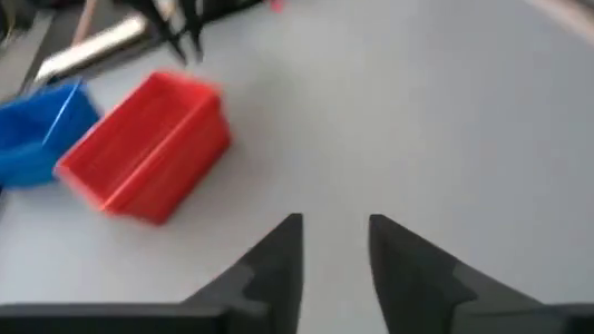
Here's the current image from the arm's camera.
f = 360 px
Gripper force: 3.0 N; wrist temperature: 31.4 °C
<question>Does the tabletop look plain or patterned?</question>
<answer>Plain, pale grey</answer>
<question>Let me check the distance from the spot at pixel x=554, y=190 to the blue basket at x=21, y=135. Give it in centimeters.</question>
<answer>Approximately 64.5 cm</answer>
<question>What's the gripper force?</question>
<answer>The gripper force is 3.0 N.</answer>
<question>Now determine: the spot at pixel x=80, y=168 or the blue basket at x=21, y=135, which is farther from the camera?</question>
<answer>The blue basket at x=21, y=135</answer>
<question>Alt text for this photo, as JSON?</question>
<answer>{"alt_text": "Blurry view past dark gripper fingers of a red bin and a blue bin on a pale grey surface"}</answer>
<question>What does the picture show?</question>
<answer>A blurry wrist-camera view shows two dark gripper fingers over a pale grey surface, with an open red container and a blue one at the left.</answer>
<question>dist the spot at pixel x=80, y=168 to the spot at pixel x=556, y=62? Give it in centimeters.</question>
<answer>Approximately 46.7 cm</answer>
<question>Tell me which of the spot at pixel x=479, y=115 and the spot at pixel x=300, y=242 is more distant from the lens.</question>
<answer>The spot at pixel x=479, y=115</answer>
